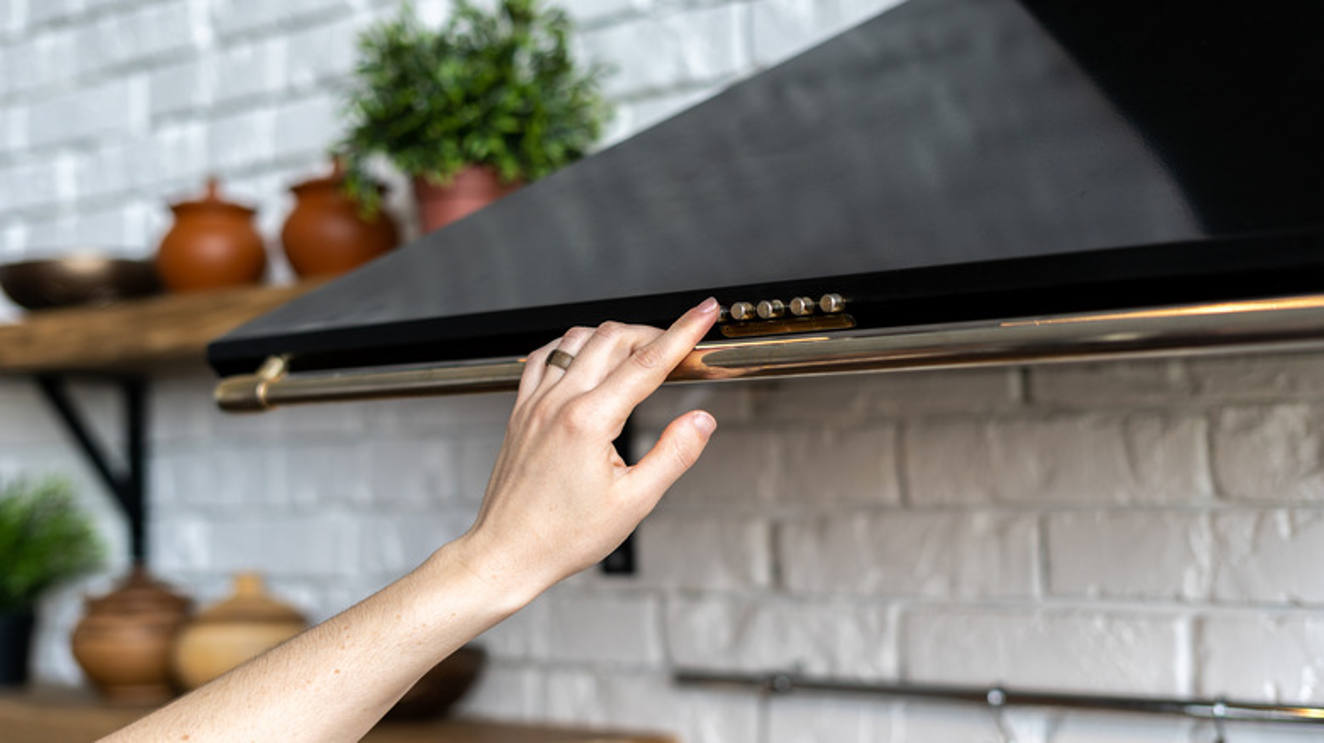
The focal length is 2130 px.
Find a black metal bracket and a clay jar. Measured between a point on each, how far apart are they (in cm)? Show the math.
Black metal bracket: at (95, 450), depth: about 252.2 cm
Clay jar: at (131, 640), depth: about 230.1 cm
Offset in the image plane: about 22.0 cm
Depth offset = 252.2 - 230.1 = 22.1 cm
Straight-line distance = sqrt(offset in the image plane^2 + depth offset^2) = sqrt(22.0^2 + 22.1^2) = 31.2 cm
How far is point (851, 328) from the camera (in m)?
1.49
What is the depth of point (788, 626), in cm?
206.4
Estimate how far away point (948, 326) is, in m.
1.47
